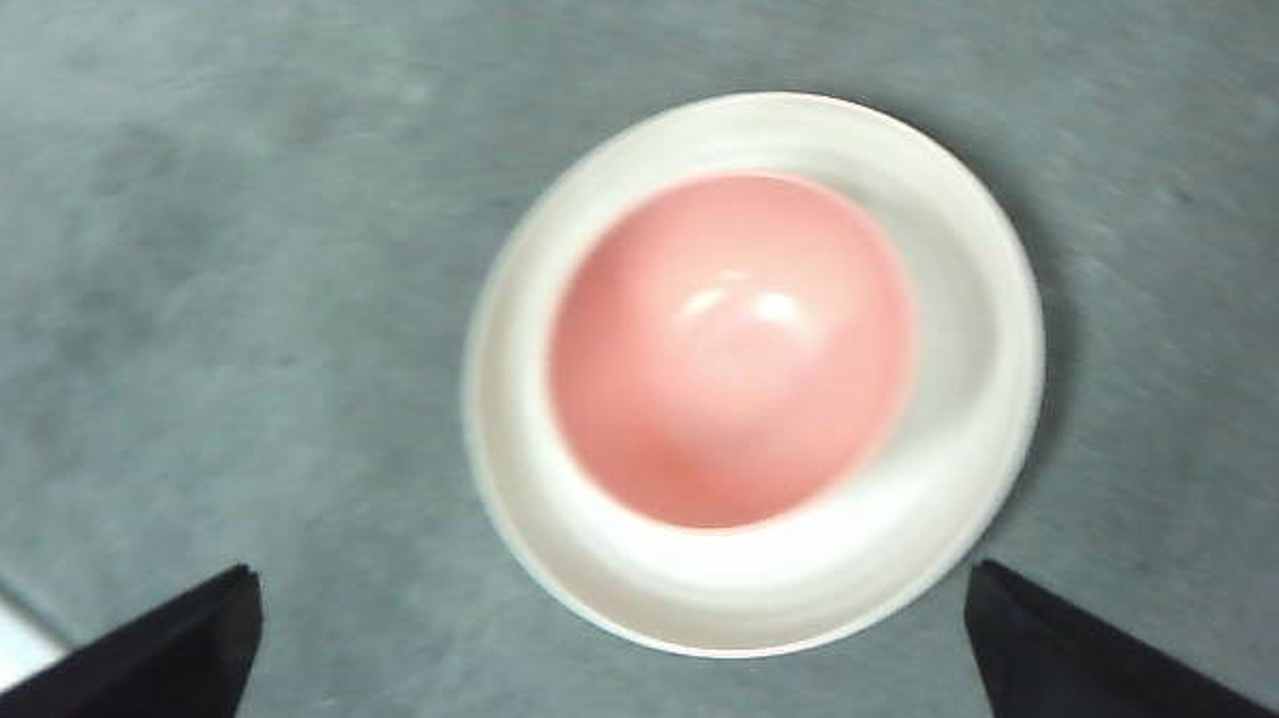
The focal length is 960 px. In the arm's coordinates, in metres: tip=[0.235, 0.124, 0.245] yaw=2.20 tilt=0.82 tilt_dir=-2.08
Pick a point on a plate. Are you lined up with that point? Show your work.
Plate: pixel (522, 443)
Going straight down, the gripper lands at: (887, 672)
Gap right in the image ≈ -0.127 m
Gap up in the image ≈ 0.082 m
Image right, in the arm's axes = (cos(yaw), sin(yaw)) = (cos(2.20), sin(2.20)) = (-0.589, 0.808)
Image up, in the arm's axes = (-sin(yaw), cos(yaw)) = (-0.808, -0.589)
Move = gap right × image right + gap up × image up = -0.127 × (-0.589, 0.808) + 0.082 × (-0.808, -0.589) = (0.009, -0.151) m
Goal = tip + move = (0.235, 0.124) + (0.009, -0.151) = (0.244, -0.027) m
Length of the move = √(0.009² + (-0.151)²) = 0.151 m
Lined up (within 0.02 m)? 0.151 ≥ 0.02, so no
